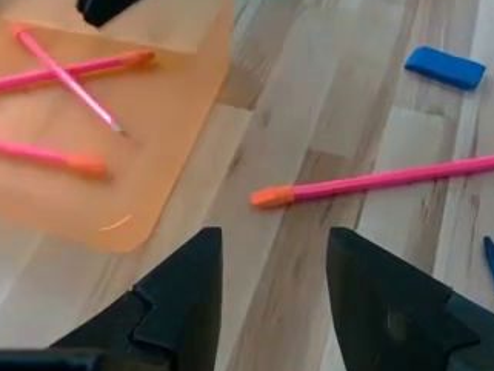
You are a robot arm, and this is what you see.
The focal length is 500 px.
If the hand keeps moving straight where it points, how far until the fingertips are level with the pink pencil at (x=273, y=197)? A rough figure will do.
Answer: 7 in forward.
